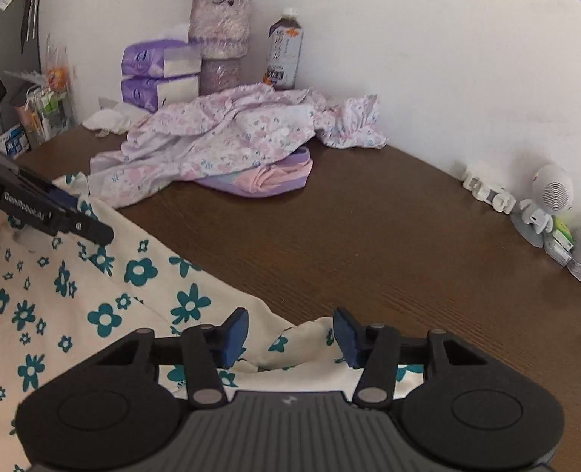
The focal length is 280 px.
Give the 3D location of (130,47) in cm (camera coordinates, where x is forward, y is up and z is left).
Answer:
(38.7, 36.6, 30.7)

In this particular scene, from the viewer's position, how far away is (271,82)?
0.47m

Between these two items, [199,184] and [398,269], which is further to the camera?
[199,184]

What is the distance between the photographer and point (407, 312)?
0.22m

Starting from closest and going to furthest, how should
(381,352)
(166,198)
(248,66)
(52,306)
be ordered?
1. (381,352)
2. (52,306)
3. (166,198)
4. (248,66)

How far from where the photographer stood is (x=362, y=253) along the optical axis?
266 millimetres

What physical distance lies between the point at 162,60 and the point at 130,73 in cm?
9.7

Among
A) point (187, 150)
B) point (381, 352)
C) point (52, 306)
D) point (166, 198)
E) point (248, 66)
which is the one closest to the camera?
point (381, 352)

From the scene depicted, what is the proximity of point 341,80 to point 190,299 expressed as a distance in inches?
18.20

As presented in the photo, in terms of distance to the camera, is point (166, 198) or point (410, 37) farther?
point (410, 37)

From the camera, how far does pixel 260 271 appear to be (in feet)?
0.77

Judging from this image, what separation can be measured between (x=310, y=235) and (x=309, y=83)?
14.66 inches

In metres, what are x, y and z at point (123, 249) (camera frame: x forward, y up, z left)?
(0.215, -0.011, 0.145)

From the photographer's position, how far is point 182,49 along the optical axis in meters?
0.38

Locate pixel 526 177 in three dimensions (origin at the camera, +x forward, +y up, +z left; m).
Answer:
(0.357, 0.107, -0.413)

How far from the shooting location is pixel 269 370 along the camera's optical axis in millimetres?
146

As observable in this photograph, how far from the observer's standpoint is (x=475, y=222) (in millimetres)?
343

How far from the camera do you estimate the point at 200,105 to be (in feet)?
1.33

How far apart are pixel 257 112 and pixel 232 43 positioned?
0.23 meters

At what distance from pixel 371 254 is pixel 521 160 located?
1.185 feet

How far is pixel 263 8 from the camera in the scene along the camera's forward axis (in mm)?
435

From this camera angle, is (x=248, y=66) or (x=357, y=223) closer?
(x=357, y=223)

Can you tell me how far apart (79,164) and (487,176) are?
0.66m
